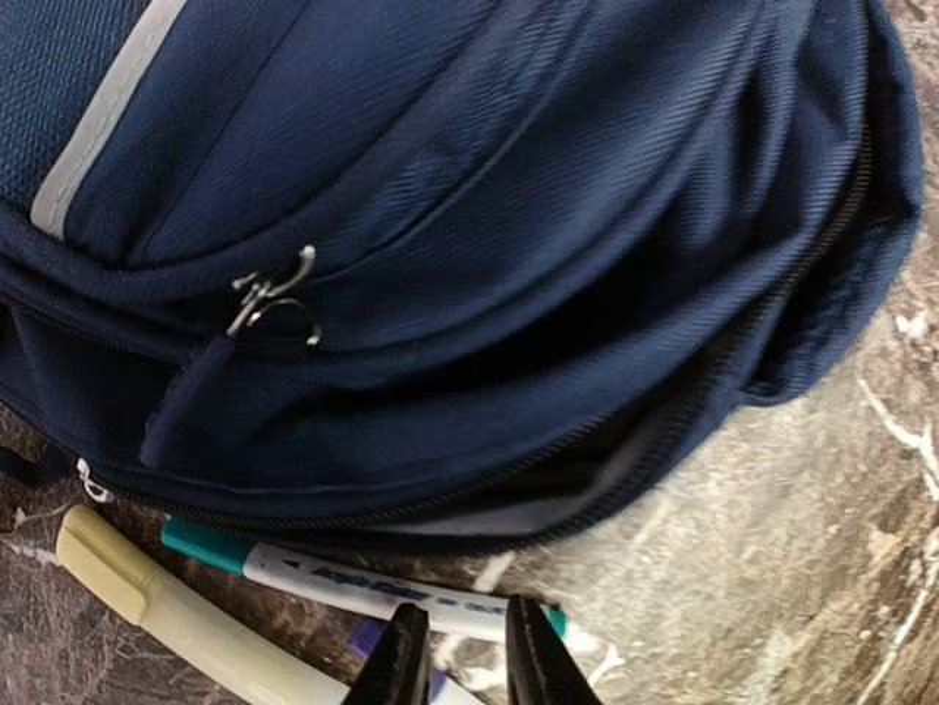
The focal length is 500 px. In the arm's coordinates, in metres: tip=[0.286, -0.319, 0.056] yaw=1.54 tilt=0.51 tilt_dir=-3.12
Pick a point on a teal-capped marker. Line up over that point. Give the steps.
Teal-capped marker: pixel (338, 580)
Where the gripper would land: (471, 560)
Error right in the picture ≈ -0.039 m
Error up in the picture ≈ -0.006 m
Picture right, in the arm's axes = (cos(yaw), sin(yaw)) = (cos(1.54), sin(1.54)) = (0.031, 1.000)
Picture up, in the arm's axes = (-sin(yaw), cos(yaw)) = (-1.000, 0.031)
Move = error right · picture right + error up · picture up = -0.039 · (0.031, 1.000) + (-0.006) · (-1.000, 0.031) = (0.005, -0.039) m
Target = tip + move = (0.286, -0.319) + (0.005, -0.039) = (0.291, -0.358) m
Distance to move = √(0.005² + (-0.039)²) = 0.039 m
Lined up before the move (within 0.02 m)? 0.039 ≥ 0.02, so no
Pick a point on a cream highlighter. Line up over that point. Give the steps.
Cream highlighter: pixel (176, 617)
Where the gripper would land: (471, 560)
Error right in the picture ≈ -0.091 m
Error up in the picture ≈ -0.023 m
Picture right, in the arm's axes = (cos(yaw), sin(yaw)) = (cos(1.54), sin(1.54)) = (0.031, 1.000)
Picture up, in the arm's axes = (-sin(yaw), cos(yaw)) = (-1.000, 0.031)
Move = error right · picture right + error up · picture up = -0.091 · (0.031, 1.000) + (-0.023) · (-1.000, 0.031) = (0.020, -0.092) m
Target = tip + move = (0.286, -0.319) + (0.020, -0.092) = (0.306, -0.411) m
Distance to move = √(0.020² + (-0.092)²) = 0.094 m
Lined up before the move (within 0.02 m)? 0.094 ≥ 0.02, so no
